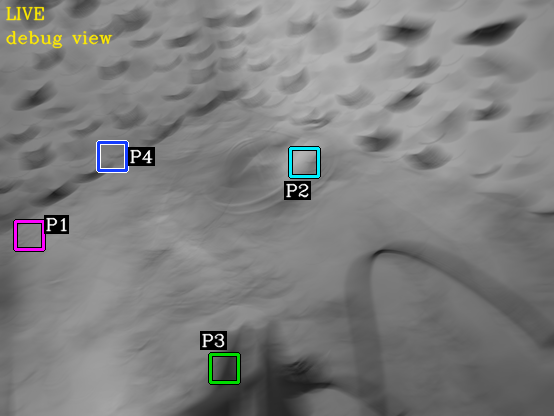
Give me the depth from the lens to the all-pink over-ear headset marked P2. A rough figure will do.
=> 39 cm
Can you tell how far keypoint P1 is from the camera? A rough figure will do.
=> 43 cm
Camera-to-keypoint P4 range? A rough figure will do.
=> 62 cm
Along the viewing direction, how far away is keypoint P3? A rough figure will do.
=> 7 cm
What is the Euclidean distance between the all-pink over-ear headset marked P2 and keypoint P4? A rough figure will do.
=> 57 cm
